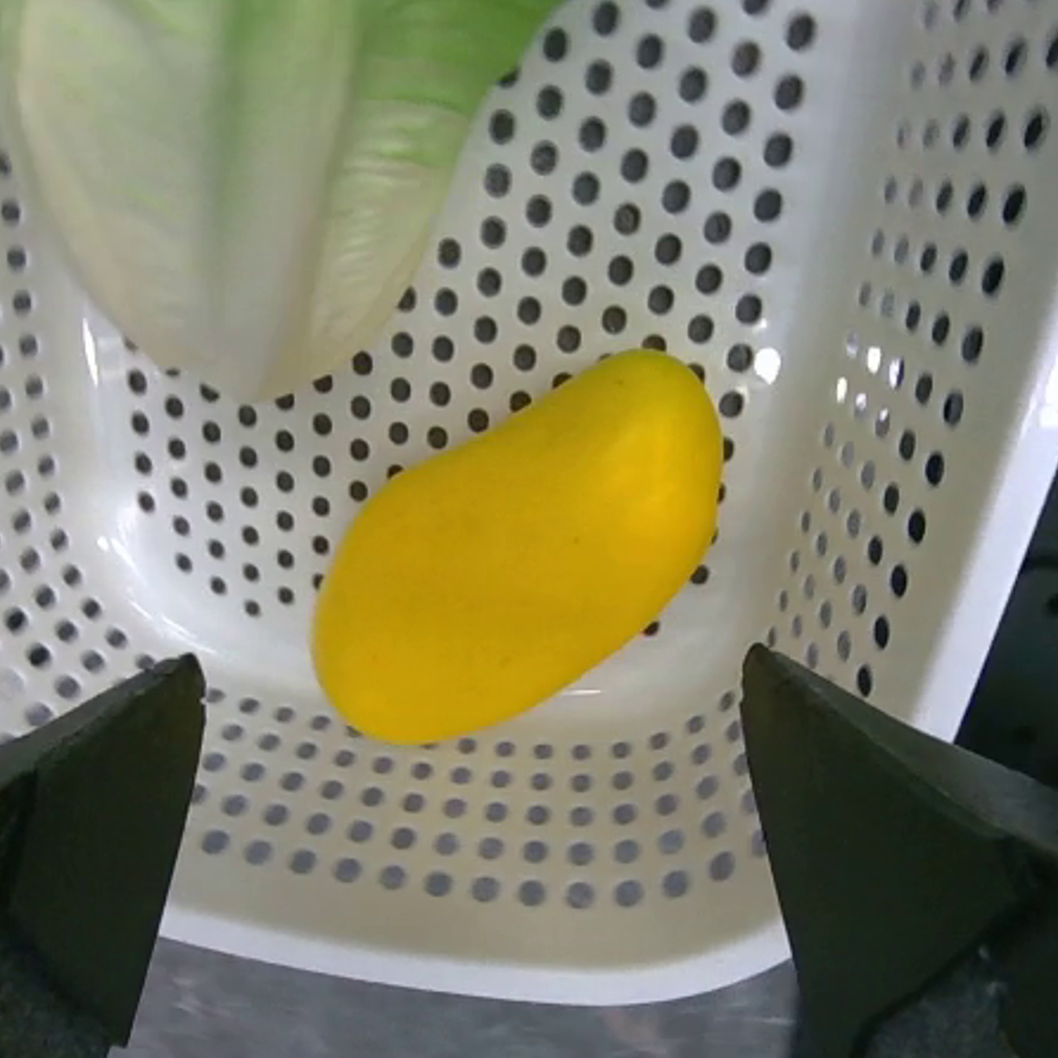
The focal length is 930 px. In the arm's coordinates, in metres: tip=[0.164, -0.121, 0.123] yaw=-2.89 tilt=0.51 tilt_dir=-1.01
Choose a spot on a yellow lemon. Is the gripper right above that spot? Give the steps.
Yellow lemon: pixel (520, 546)
Spot straight below the gripper: (521, 540)
Error right in the image ≈ 0.000 m
Error up in the image ≈ -0.001 m
Image right, in the arm's axes = (cos(yaw), sin(yaw)) = (cos(-2.89), sin(-2.89)) = (-0.969, -0.249)
Image up, in the arm's axes = (-sin(yaw), cos(yaw)) = (0.249, -0.969)
Move = error right * image right + error up * image up = 0.000 * (-0.969, -0.249) + (-0.001) * (0.249, -0.969) = (0.000, 0.001) m
Goal = tip + move = (0.164, -0.121) + (0.000, 0.001) = (0.164, -0.120) m
Distance to move = sqrt(0.000^2 + 0.001^2) = 0.001 m
Lined up (within 0.02 m)? 0.001 < 0.02, so yes
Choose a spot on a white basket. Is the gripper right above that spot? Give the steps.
White basket: pixel (1049, 347)
Spot straight below the gripper: (521, 540)
Error right in the image ≈ 0.086 m
Error up in the image ≈ 0.050 m
Image right, in the arm's axes = (cos(yaw), sin(yaw)) = (cos(-2.89), sin(-2.89)) = (-0.969, -0.249)
Image up, in the arm's axes = (-sin(yaw), cos(yaw)) = (0.249, -0.969)
Move = error right * image right + error up * image up = 0.086 * (-0.969, -0.249) + 0.050 * (0.249, -0.969) = (-0.071, -0.070) m
Goal = tip + move = (0.164, -0.121) + (-0.071, -0.070) = (0.093, -0.191) m
Distance to move = sqrt((-0.071)^2 + (-0.070)^2) = 0.100 m
Lined up (within 0.02 m)? 0.100 >= 0.02, so no
